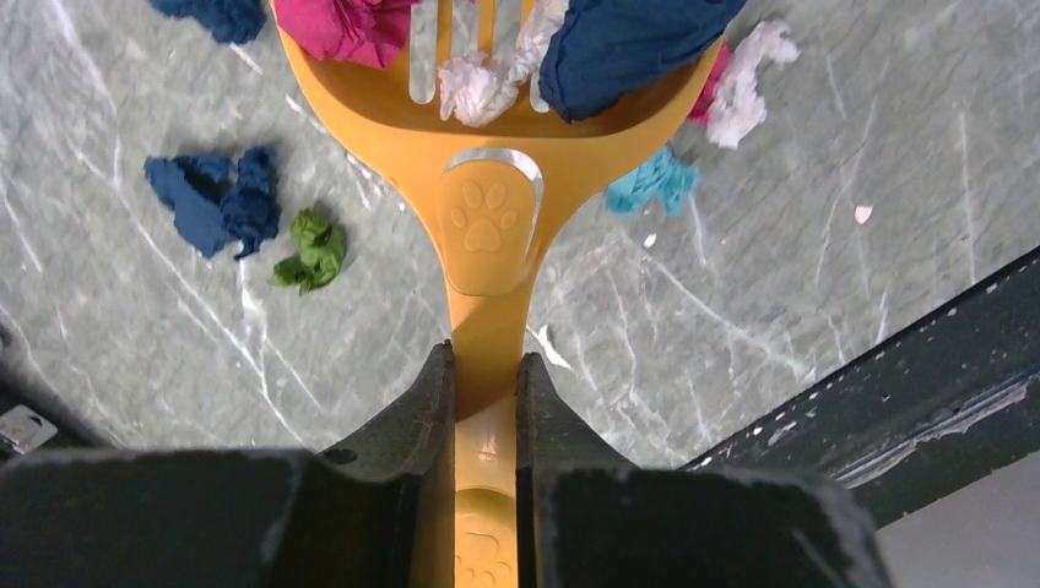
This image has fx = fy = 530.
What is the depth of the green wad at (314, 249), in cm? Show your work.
Real span ≈ 4.3 cm
Opposite edges: (298, 290), (328, 217)
Apparent span = sqrt((328 - 298)^2 + (290 - 217)^2) = 79 px
Distance from the camera = focal length * real span / apparent span = 530 * 4.3 / 79 = 28.8 cm
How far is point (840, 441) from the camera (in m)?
0.322
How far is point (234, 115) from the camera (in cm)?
27.0
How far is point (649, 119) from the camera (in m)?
0.117
